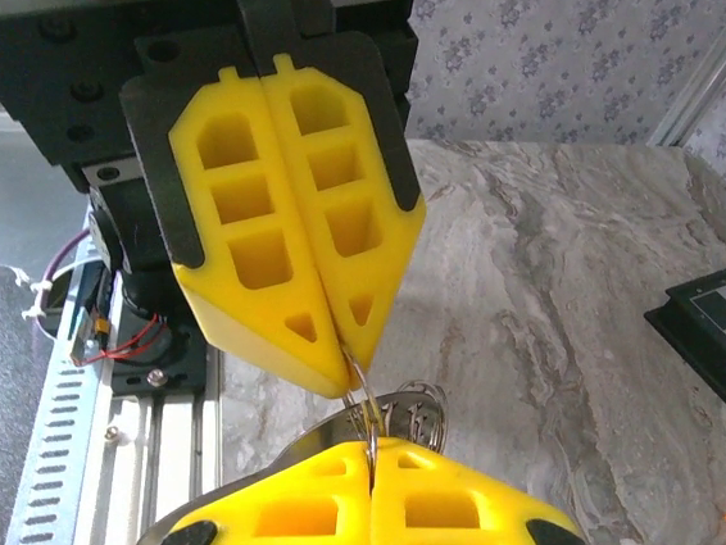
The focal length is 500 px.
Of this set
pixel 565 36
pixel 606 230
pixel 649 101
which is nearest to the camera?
pixel 606 230

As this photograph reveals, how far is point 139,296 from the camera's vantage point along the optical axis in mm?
402

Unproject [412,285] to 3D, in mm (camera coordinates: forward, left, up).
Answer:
(505, -50, -13)

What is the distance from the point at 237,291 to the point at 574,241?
1.870 feet

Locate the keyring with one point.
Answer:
(358, 389)

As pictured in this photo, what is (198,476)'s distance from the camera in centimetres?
35.3

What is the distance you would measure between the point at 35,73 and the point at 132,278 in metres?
0.303

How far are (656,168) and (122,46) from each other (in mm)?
802

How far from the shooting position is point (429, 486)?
0.072 metres

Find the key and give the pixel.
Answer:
(422, 417)

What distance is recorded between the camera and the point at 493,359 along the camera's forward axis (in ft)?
1.502

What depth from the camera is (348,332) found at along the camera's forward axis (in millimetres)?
95

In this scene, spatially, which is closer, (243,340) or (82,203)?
(243,340)

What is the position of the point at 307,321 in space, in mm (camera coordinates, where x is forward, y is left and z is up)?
(95, 11, -9)

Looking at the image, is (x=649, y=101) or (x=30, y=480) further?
(x=649, y=101)

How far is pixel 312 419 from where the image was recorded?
1.291 ft

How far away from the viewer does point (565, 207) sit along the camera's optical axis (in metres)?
0.633

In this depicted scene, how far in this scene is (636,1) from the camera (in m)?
0.661

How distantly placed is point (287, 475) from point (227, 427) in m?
0.327
